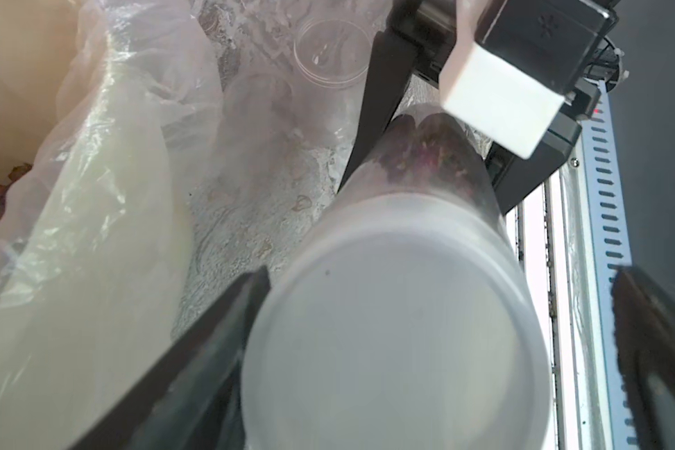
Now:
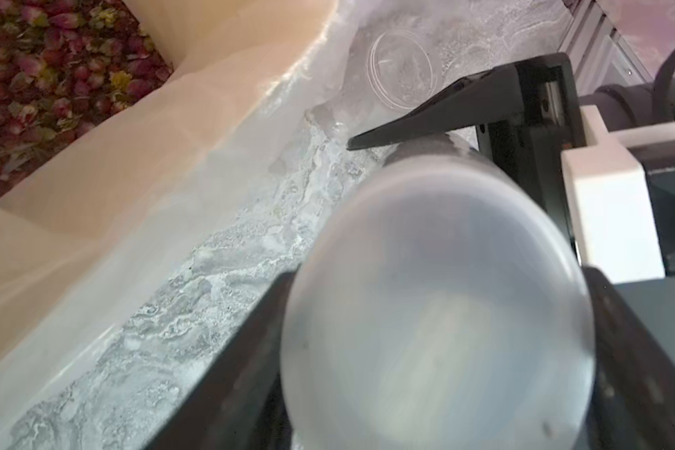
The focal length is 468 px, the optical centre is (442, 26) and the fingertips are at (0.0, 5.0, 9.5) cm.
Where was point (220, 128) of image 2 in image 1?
[28, 217]
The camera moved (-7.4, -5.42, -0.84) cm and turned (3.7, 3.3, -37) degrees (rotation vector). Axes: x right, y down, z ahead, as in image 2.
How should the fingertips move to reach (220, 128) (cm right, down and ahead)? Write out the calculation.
Match in image 1: (28, 217)
Lens distortion: small
With the camera's turn undone = (28, 217) rotated by (-3.7, -3.3, 37) degrees = (-70, -57)
Disparity in x = -70 − 220 = -290 px
Pixels from centre = -70 − 442 = -512 px
Depth = (focal length × move right − pixels from centre × move ahead) / disparity = (468 × (-7.4) − (-512) × (-0.84)) / (-290) = (-3463.2 − 430.08) / (-290) = -3893.28 / (-290) = 13.4 cm
Right of the camera ≈ -6.4 cm
Down from the camera ≈ 2.7 cm
From the fingertips = (right, down, depth) − fingertips = (-6.4, 2.7, 13.4) − (0.0, 5.0, 9.5) = (-6.4, -2.3, 3.9) cm
Would the fingertips close on that exact spot? no
